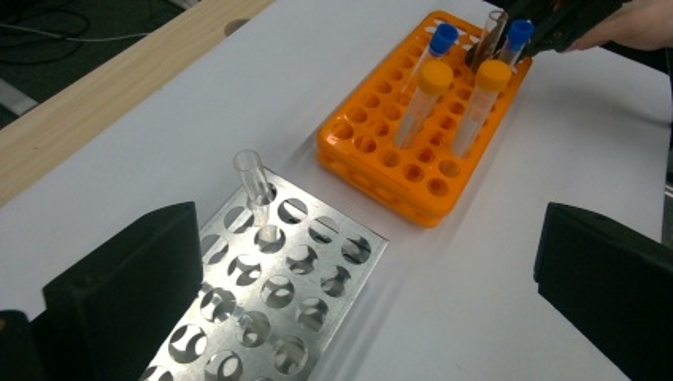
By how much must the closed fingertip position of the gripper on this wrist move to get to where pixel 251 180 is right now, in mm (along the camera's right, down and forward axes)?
(-59, -12, 88)

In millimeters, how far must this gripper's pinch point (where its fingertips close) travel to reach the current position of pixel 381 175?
161

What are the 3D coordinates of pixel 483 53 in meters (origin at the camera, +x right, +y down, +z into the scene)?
(0.131, -0.121, 0.302)

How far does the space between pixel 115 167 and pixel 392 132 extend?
247mm

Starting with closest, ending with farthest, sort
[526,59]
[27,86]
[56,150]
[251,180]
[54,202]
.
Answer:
[251,180], [54,202], [56,150], [526,59], [27,86]

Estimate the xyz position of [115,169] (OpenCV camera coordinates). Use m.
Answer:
(-0.195, -0.018, 0.303)

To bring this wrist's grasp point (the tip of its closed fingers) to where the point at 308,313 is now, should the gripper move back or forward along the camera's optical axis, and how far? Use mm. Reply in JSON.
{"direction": "forward", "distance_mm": 78}

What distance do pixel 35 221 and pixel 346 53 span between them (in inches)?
13.56

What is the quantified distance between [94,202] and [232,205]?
15.3 cm

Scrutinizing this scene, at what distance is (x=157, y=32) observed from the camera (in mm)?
429

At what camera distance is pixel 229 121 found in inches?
13.48

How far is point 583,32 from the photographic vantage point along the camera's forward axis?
27.6 cm

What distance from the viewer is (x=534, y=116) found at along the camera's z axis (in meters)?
0.389

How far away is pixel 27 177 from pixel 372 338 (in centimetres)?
34.0

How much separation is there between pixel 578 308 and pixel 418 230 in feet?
0.749

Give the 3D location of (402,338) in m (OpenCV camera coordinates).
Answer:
(0.051, 0.112, 0.257)

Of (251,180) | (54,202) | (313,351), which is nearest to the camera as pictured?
(313,351)

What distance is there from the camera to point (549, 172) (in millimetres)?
352

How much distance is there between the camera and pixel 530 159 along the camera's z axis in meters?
0.358

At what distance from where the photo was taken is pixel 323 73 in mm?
389

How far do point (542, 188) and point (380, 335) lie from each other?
0.728 ft

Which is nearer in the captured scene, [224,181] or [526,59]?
[224,181]

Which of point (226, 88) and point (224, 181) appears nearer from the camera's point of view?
point (224, 181)

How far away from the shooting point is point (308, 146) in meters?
0.337

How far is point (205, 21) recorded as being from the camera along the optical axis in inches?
17.60

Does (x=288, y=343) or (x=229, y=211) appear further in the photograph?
(x=229, y=211)

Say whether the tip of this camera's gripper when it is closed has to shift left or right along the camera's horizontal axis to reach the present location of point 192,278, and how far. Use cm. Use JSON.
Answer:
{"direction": "left", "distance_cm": 4.5}
